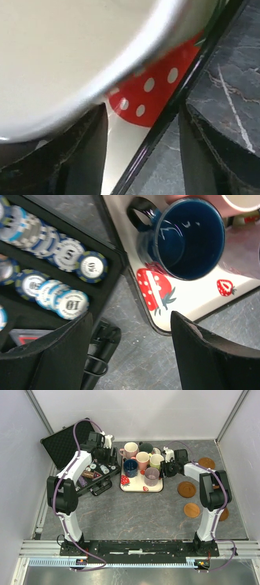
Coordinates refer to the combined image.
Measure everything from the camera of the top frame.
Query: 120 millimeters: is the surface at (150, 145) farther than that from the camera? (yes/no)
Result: Yes.
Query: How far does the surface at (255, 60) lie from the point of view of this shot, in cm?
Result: It's roughly 14.8 centimeters from the lens.
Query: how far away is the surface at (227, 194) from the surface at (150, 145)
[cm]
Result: Best guess: 10.0 centimeters.
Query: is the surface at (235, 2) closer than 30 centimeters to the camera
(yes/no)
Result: Yes.
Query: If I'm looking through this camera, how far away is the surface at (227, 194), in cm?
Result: That's 6.4 centimeters.
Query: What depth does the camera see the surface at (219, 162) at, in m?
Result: The depth is 0.083 meters.
